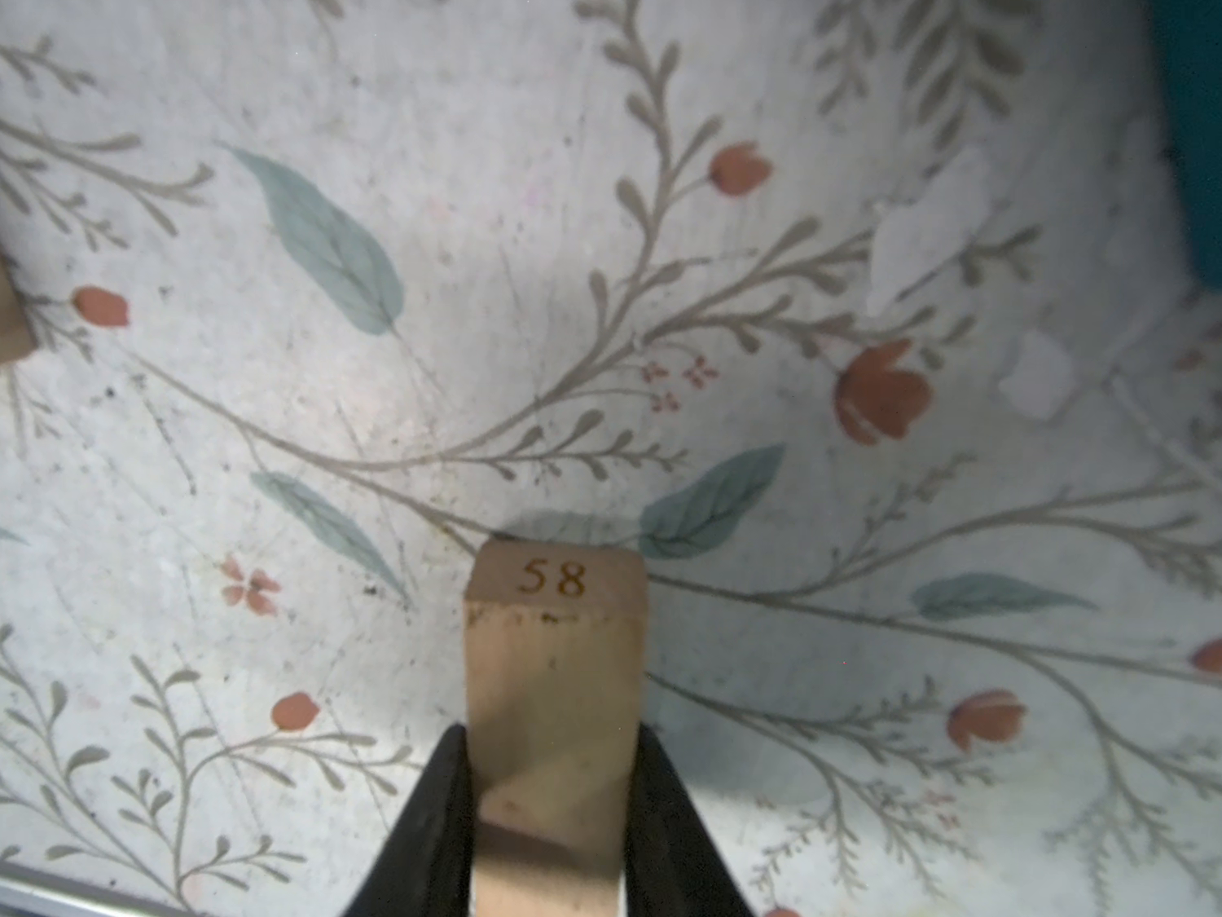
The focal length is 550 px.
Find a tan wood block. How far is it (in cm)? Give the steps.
Pixel: (556, 600)
Opposite edges: (468, 742), (636, 742)
Span in the image = 636 − 468 = 168 px
Physical span ≈ 2.4 cm
Distance = focal length × physical span ÷ span in the image = 550 × 2.4 ÷ 168 = 7.9 cm
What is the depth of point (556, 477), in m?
0.080
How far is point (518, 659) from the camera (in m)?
0.075
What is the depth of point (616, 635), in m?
0.072
